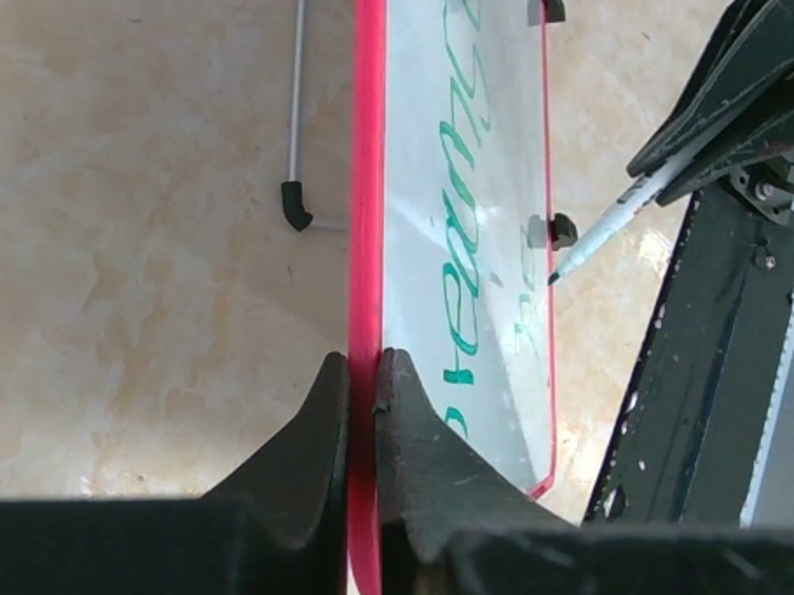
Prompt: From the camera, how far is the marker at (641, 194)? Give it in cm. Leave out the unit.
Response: 30.5

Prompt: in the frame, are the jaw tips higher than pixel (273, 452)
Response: yep

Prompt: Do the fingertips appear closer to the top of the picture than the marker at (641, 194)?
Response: nope

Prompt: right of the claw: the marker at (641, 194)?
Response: yep

